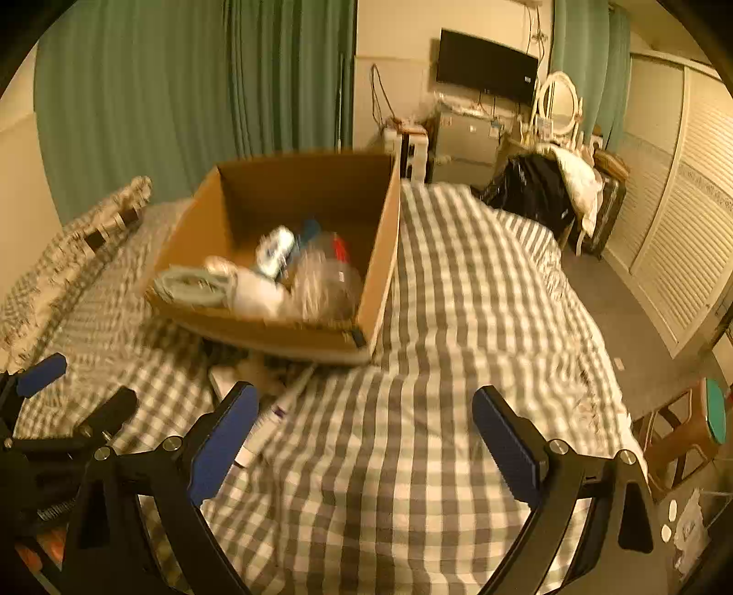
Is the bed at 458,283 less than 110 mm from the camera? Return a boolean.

False

